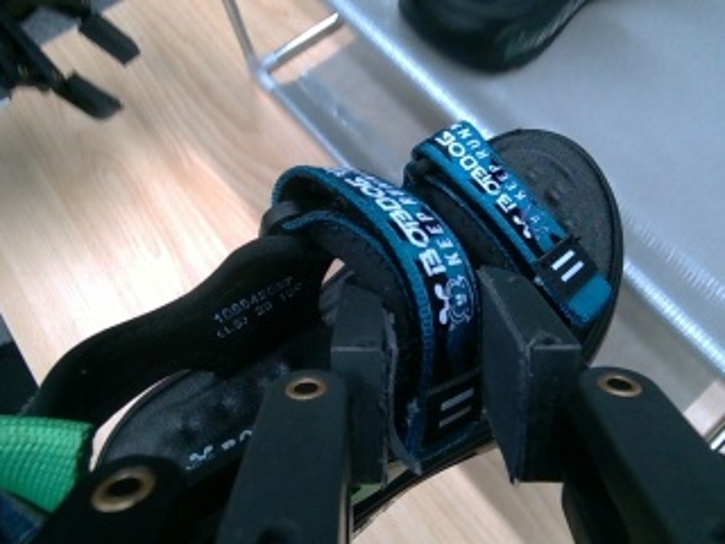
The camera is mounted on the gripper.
sensor-to-blue strap at x=427, y=255 distance (meters): 0.091
the point at x=683, y=218 camera depth (meters): 0.195
est. distance the point at x=585, y=427 to the blue strap at x=427, y=255 (meters): 0.040
sensor-to-point at x=553, y=502 distance (meters): 0.328
the point at x=585, y=427 distance to camera (meters): 0.063
the point at x=671, y=359-the point at x=710, y=91 closer to camera: point at x=710, y=91
